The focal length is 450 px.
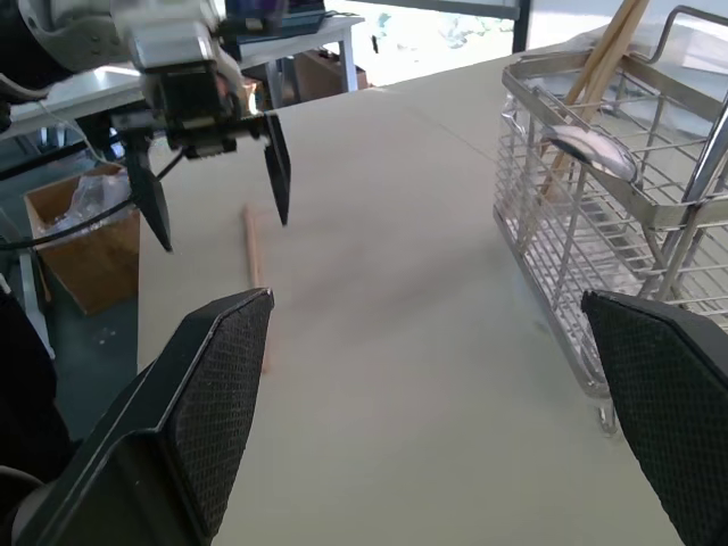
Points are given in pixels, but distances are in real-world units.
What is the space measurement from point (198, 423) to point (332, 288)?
0.31 meters

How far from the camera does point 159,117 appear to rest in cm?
28.4

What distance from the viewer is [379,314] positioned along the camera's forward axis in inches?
13.54

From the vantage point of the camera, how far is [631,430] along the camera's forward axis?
0.08 m

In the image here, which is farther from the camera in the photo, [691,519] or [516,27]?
[516,27]

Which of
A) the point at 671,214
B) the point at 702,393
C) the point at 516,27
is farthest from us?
the point at 516,27

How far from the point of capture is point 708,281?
12.44 inches

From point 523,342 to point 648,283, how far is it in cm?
10.8

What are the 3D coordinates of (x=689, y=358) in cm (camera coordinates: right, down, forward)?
(5.0, 1.3, 6.6)

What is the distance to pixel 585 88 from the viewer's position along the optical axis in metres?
0.32

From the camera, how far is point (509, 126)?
0.33 metres

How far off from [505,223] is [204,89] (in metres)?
0.26

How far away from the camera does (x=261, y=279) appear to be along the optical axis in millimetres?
394

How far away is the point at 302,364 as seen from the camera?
1.029ft

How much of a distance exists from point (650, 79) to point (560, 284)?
0.14m

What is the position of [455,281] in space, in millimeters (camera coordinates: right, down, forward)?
(78, 7, 362)

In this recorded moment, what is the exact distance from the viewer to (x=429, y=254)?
394mm

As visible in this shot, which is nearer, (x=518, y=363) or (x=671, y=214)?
(x=671, y=214)

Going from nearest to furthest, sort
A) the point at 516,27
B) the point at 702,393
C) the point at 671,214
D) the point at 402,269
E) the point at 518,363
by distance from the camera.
the point at 702,393 < the point at 671,214 < the point at 518,363 < the point at 402,269 < the point at 516,27

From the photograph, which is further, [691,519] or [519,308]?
[519,308]

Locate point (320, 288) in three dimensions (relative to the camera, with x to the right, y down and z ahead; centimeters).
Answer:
(-3.2, 1.2, 37.5)

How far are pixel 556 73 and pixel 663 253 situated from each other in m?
0.17

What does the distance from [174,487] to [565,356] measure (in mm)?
284
